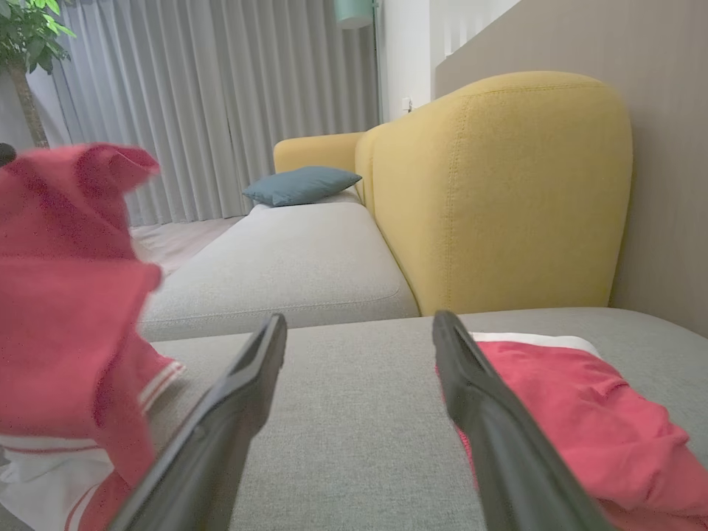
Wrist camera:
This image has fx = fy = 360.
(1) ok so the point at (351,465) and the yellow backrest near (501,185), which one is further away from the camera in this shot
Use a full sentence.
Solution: Of the point at (351,465) and the yellow backrest near (501,185), the one farther from the camera is the yellow backrest near (501,185).
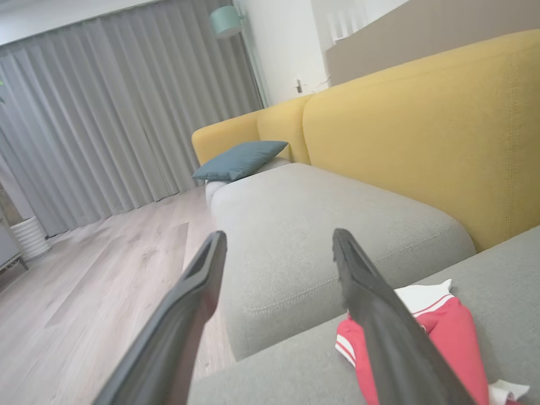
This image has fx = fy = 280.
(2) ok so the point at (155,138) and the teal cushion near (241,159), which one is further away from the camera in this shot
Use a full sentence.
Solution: Of the point at (155,138) and the teal cushion near (241,159), the one farther from the camera is the point at (155,138).
